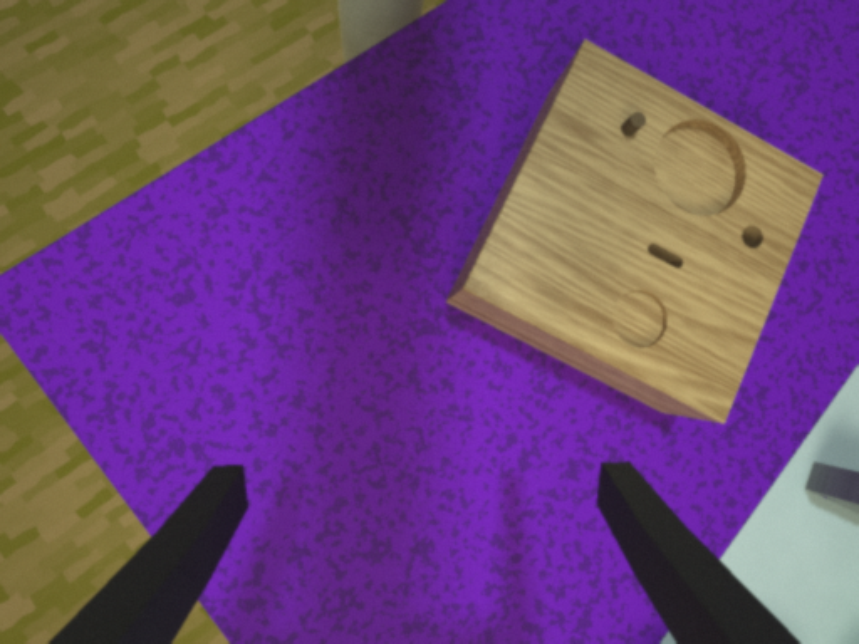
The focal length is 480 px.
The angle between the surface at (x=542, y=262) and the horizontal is 0 degrees.
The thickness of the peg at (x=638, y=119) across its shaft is 0.7 cm.
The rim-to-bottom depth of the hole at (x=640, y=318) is 0.3 cm.
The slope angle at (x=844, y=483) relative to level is 90 degrees.
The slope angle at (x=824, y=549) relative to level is 0 degrees.
